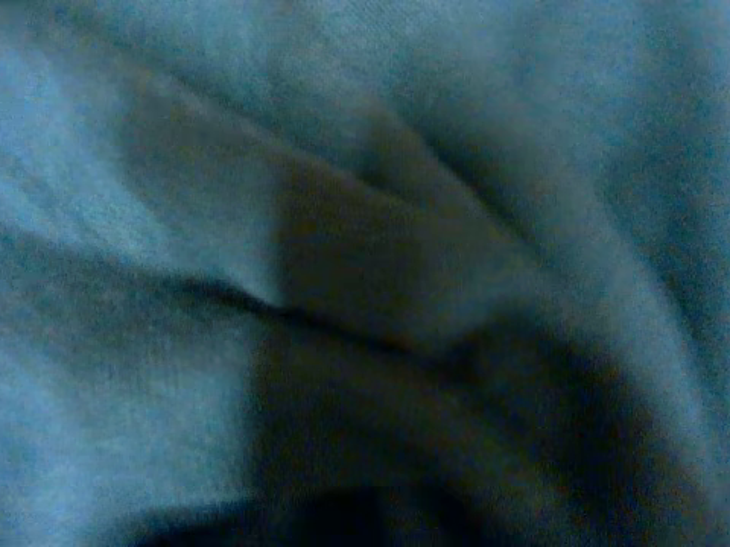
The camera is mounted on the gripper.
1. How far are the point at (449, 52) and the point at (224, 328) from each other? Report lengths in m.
0.062
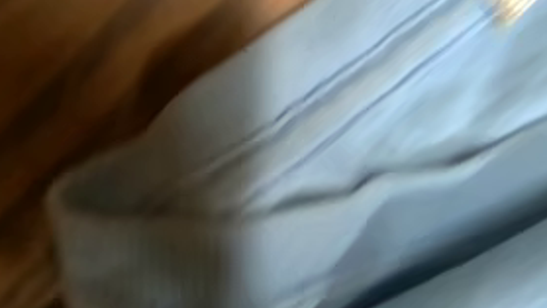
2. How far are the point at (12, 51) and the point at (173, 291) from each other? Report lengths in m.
0.050
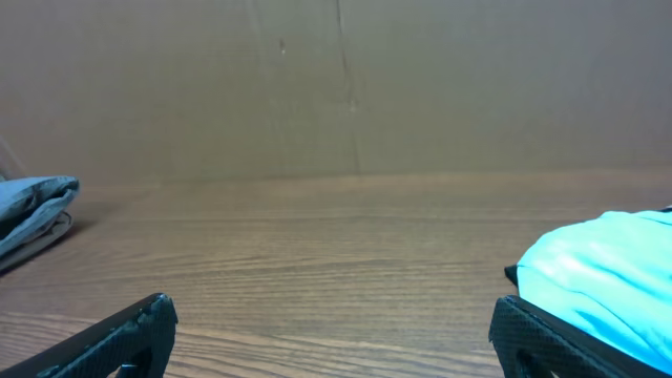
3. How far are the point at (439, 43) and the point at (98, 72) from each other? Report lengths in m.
0.628
